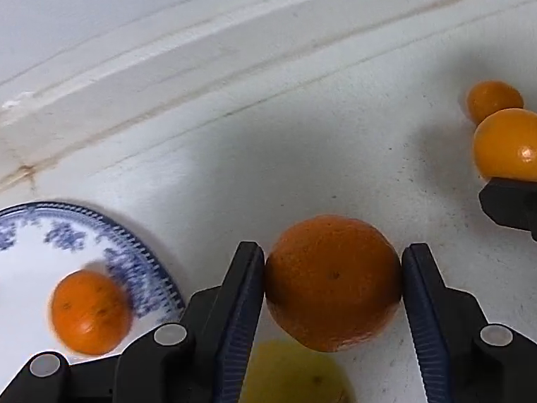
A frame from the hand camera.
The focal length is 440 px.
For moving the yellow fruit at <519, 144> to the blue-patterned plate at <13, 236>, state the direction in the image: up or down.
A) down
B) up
A
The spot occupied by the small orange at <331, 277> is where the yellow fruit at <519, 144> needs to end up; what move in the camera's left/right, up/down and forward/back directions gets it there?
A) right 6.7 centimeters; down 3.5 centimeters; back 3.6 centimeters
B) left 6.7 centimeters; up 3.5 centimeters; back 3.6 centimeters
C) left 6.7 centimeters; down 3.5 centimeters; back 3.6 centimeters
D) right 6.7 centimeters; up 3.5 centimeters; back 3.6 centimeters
C
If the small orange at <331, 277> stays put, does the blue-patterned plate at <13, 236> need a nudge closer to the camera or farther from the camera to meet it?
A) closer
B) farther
A
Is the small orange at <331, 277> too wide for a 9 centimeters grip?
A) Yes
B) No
B
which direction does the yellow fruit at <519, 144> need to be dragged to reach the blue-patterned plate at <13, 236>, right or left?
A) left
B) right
A
